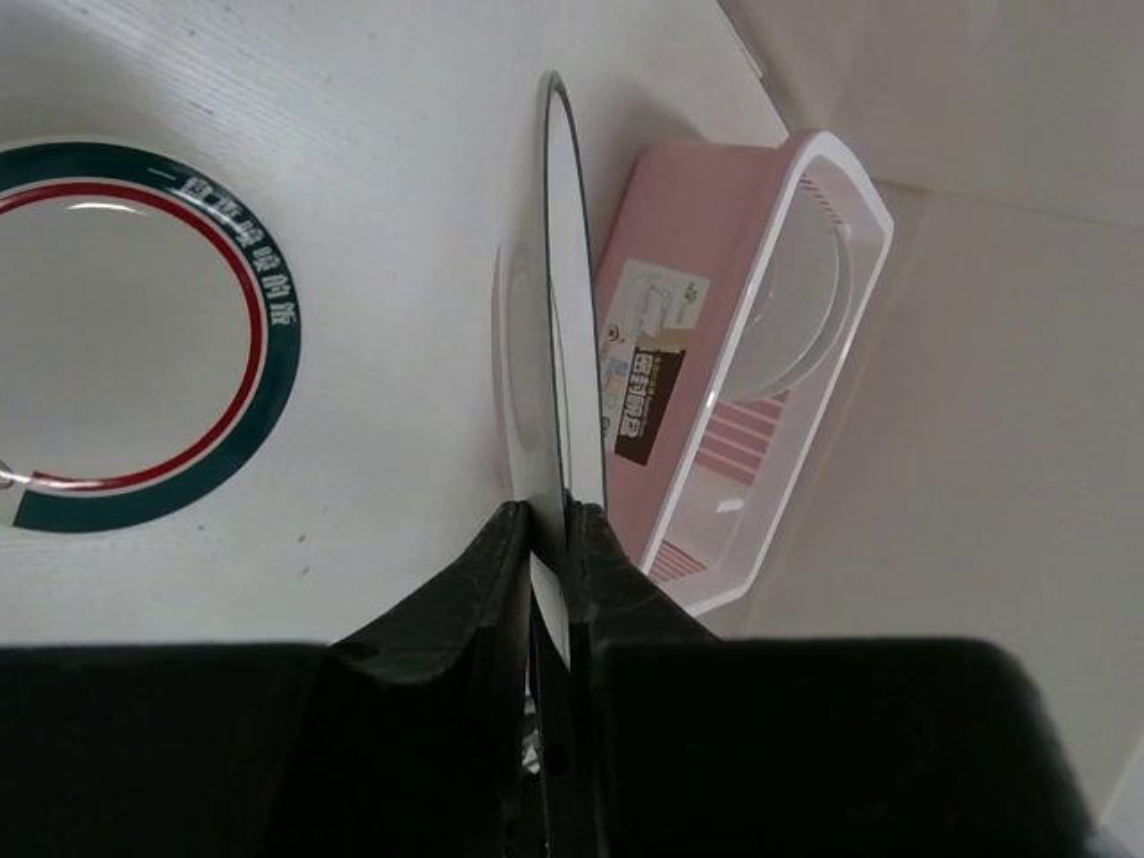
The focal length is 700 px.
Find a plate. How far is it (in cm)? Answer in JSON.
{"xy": [152, 317], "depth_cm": 32.2}
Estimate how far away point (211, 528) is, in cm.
39.5
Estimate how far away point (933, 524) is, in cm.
81.6
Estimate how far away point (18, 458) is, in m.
0.300
